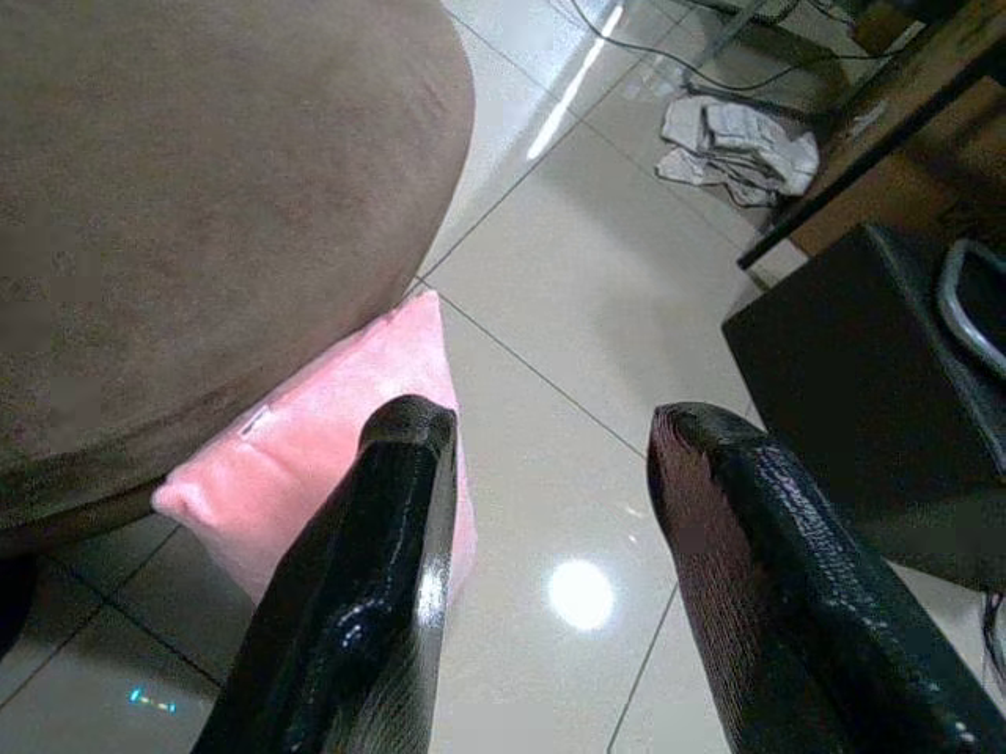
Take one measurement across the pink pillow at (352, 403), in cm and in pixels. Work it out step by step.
Actual span ≈ 25.3 cm
Endpoints: (205, 545), (440, 320)
Span in the image = √((440 - 205)² + (545 - 320)²) = 325 px
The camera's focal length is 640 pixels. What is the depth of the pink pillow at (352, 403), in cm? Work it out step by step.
Depth = focal length · actual span / span in the image = 640 · 25.3 / 325 = 49.8 cm
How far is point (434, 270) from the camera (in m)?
0.965
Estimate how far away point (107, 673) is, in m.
0.614
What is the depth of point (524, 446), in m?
0.908
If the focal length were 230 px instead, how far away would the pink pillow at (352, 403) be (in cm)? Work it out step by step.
Depth = focal length · actual span / span in the image = 230 · 25.3 / 325 = 17.9 cm
